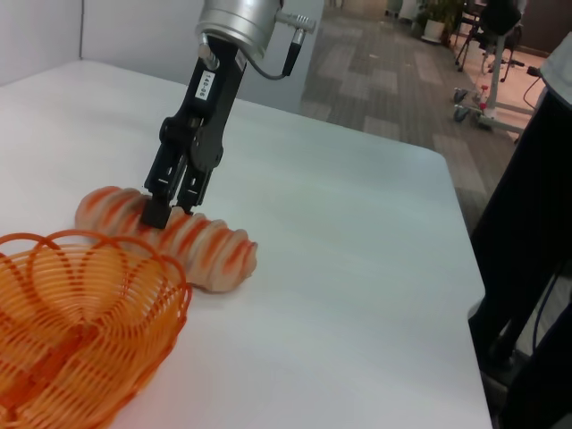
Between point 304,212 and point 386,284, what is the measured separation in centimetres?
12.2

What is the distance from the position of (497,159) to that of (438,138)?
1.075ft

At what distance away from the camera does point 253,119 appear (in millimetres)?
753

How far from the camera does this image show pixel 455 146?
9.723 ft

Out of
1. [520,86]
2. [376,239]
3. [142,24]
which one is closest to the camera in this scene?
[376,239]

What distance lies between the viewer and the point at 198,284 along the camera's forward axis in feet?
1.27

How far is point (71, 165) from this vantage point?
0.52m

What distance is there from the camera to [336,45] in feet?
15.52

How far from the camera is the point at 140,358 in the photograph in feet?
1.02

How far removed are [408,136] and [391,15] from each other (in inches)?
156.11

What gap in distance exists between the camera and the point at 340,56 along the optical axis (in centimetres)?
436.1

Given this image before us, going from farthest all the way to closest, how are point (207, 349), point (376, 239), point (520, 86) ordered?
point (520, 86), point (376, 239), point (207, 349)

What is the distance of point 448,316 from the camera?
0.43m

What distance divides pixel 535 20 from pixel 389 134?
286.4cm

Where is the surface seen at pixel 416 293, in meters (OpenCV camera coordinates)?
(0.112, 0.063, 0.449)

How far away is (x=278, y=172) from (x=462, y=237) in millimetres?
207

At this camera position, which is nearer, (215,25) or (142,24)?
(215,25)

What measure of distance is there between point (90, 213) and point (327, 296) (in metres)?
0.19

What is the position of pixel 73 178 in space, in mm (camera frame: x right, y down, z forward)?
(-188, -35, 499)

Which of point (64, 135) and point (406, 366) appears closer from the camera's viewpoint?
point (406, 366)

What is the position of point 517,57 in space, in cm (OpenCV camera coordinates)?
(217.5, -146.2, 503.5)

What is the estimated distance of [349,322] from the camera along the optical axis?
0.40 m

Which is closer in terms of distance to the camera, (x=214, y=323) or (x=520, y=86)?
(x=214, y=323)
